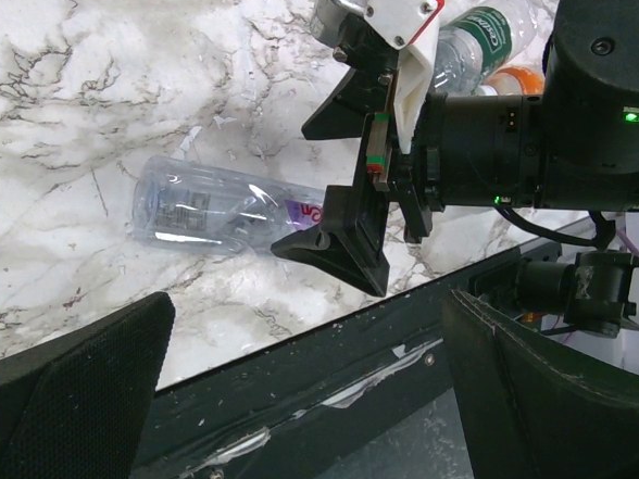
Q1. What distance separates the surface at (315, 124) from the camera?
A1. 32.9 cm

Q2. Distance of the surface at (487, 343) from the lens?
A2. 10.8 cm

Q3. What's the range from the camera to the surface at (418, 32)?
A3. 16.0 cm

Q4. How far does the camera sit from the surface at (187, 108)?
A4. 32.5 cm

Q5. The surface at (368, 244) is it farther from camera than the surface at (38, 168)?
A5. No

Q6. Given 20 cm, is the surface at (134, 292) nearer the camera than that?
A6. No

